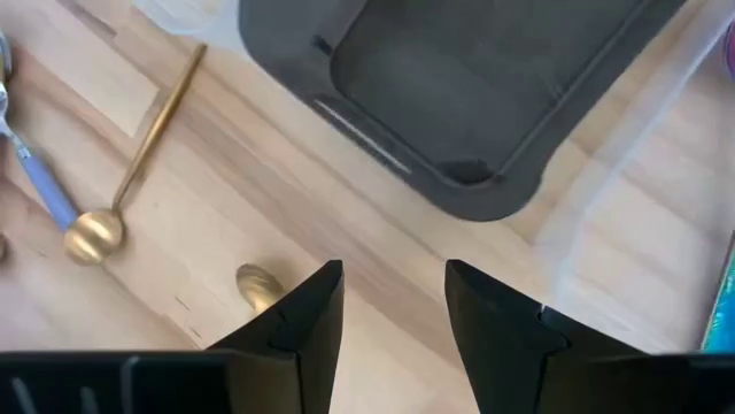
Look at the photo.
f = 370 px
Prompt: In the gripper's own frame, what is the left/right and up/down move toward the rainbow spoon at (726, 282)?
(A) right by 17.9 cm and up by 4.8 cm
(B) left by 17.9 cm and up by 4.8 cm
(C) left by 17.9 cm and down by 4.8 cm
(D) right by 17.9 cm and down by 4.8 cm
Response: D

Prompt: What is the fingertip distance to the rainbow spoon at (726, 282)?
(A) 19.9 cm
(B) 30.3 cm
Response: A

